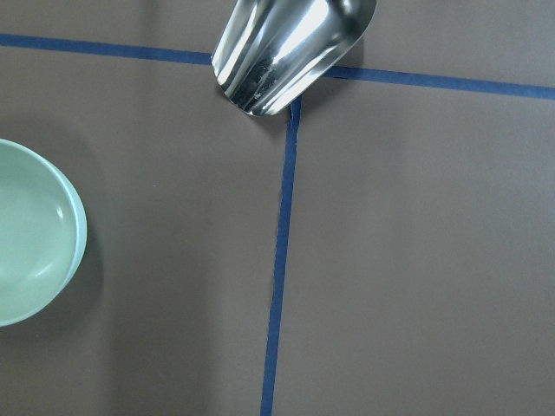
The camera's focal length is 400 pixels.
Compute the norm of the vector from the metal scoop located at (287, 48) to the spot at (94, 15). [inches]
6.6 inches
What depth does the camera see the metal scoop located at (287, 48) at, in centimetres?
About 32.0 centimetres from the camera.
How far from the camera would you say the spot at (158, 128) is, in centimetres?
Around 34.1 centimetres.
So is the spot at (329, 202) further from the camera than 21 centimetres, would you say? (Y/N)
Y
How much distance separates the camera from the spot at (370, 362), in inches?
That's 13.8 inches.
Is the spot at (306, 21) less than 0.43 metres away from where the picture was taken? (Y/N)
Y
